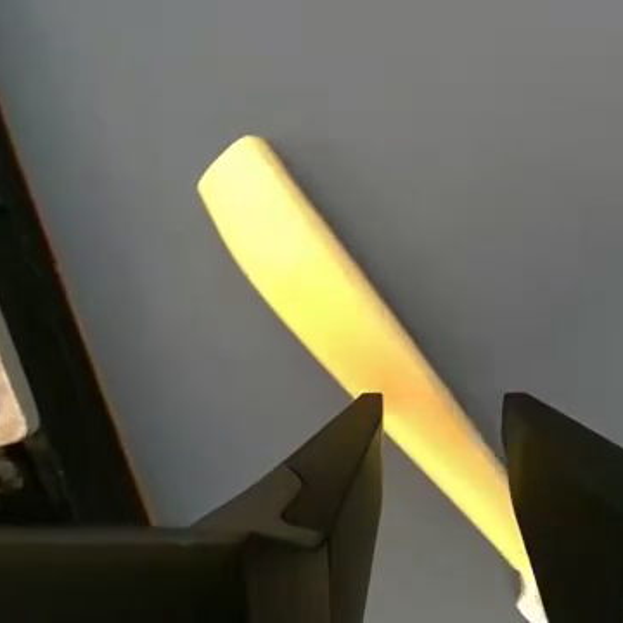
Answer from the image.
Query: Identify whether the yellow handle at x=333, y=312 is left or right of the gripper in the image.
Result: The answer is left.
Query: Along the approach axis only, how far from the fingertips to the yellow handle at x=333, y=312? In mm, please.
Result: Roughly 20 millimetres ahead of the tips.
